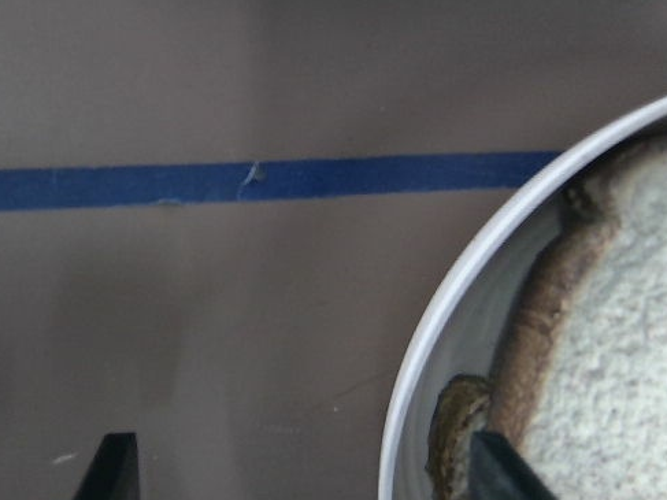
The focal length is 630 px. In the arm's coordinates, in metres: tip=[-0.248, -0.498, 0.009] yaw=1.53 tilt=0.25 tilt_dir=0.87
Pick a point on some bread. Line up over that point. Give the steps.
Bread: pixel (582, 391)
Spot straight below the gripper: (282, 418)
Error right in the picture: about 0.070 m
Error up in the picture: about 0.015 m
Picture right, in the arm's axes = (cos(yaw), sin(yaw)) = (cos(1.53), sin(1.53)) = (0.041, 0.999)
Picture up, in the arm's axes = (-sin(yaw), cos(yaw)) = (-0.999, 0.041)
Move = error right * picture right + error up * picture up = 0.070 * (0.041, 0.999) + 0.015 * (-0.999, 0.041) = (-0.012, 0.071) m
Goal = tip + move = (-0.248, -0.498) + (-0.012, 0.071) = (-0.260, -0.427) m
Length of the move = sqrt((-0.012)^2 + 0.071^2) = 0.072 m
Lined up before moving (within 0.02 m)? 0.072 >= 0.02, so no
